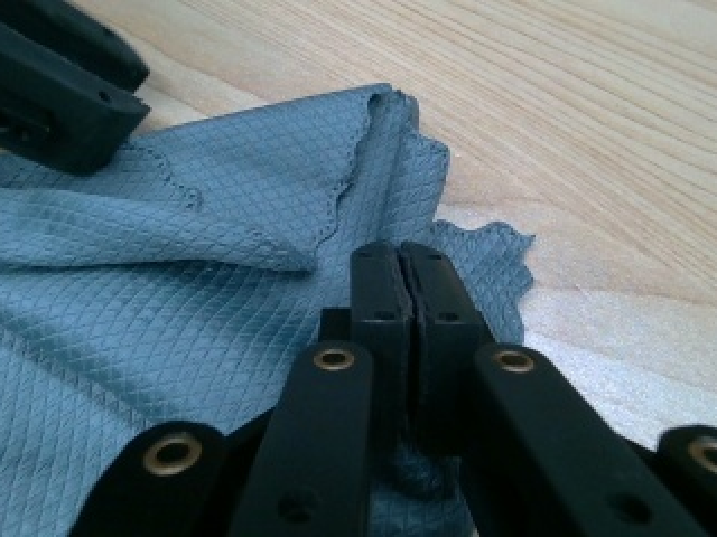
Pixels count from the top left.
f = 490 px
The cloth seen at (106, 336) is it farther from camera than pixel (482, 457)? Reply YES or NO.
YES
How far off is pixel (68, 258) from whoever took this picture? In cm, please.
About 9.5 centimeters.
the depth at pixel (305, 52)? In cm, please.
Around 14.5 centimeters.
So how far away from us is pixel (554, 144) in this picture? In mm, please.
Maybe 134 millimeters.
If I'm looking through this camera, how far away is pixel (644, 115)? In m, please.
0.140 meters.
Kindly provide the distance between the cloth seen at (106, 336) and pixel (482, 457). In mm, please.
That's roughly 69 millimeters.
